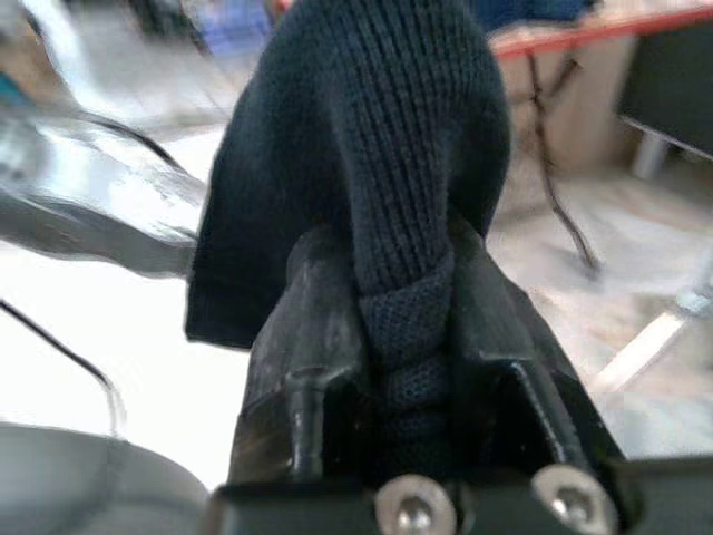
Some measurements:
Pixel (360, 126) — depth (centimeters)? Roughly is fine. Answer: 6cm
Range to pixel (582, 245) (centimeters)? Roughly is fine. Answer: 117cm
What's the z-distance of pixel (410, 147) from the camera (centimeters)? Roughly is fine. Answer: 6cm
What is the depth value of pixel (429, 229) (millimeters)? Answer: 62mm
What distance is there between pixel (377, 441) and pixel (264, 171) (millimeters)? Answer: 56mm
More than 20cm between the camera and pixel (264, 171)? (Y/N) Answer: N
